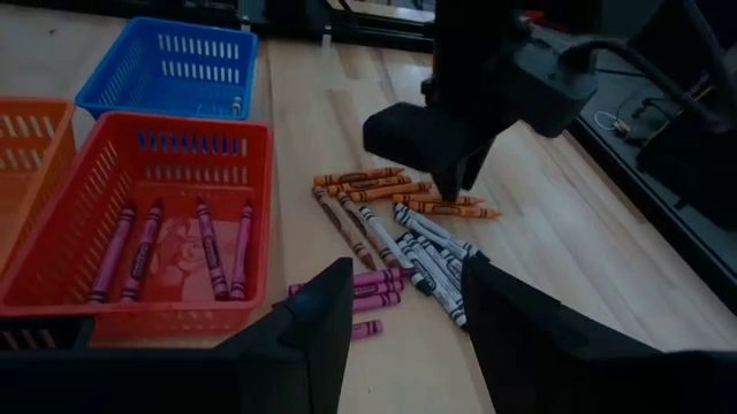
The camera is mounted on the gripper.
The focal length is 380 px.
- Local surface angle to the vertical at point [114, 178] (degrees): 7
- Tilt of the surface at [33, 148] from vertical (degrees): 11
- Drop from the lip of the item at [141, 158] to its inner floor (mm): 54
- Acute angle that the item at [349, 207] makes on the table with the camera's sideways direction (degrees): 56
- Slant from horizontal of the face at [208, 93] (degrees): 3
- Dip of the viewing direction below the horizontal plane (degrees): 45
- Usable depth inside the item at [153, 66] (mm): 56
